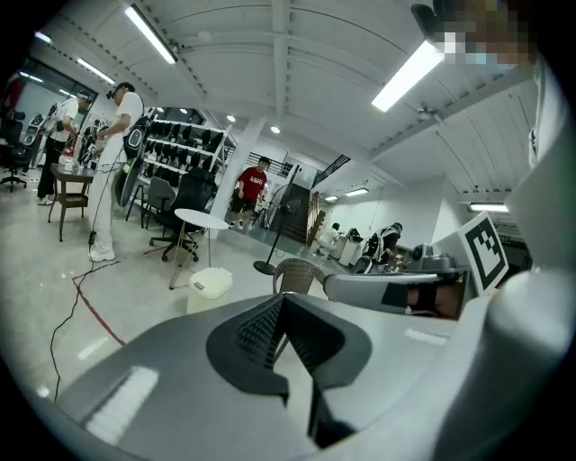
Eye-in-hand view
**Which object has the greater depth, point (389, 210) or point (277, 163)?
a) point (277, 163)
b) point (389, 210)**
a)

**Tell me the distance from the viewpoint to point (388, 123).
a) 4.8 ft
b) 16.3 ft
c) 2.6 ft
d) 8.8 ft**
a)

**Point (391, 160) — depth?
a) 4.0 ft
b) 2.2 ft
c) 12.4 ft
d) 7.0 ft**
d)

